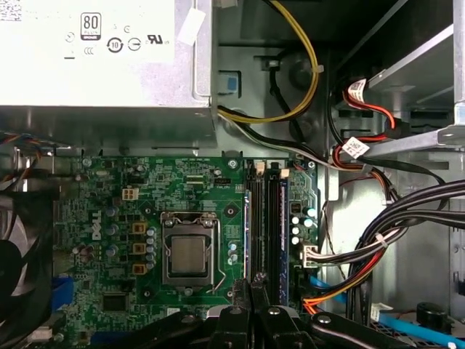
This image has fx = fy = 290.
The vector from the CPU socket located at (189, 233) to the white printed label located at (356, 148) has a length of 15.3 centimetres.
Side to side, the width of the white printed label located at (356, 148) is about 1.4 centimetres.
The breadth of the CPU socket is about 4.6 centimetres.
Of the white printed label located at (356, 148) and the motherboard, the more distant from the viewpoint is the motherboard.
